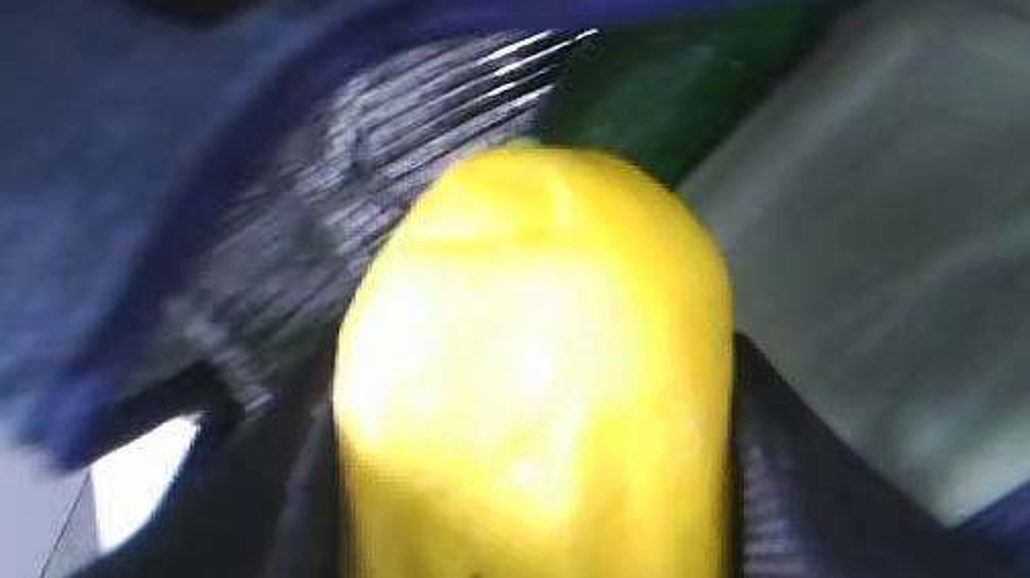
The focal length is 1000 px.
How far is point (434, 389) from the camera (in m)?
0.089
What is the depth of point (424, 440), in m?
0.088
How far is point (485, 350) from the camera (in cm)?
8.9
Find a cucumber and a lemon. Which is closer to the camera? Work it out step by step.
Cucumber: at (673, 82), depth ≈ 20.7 cm
Lemon: at (536, 431), depth ≈ 8.6 cm
Compare the depths: 8.6 < 20.7
Closer: lemon
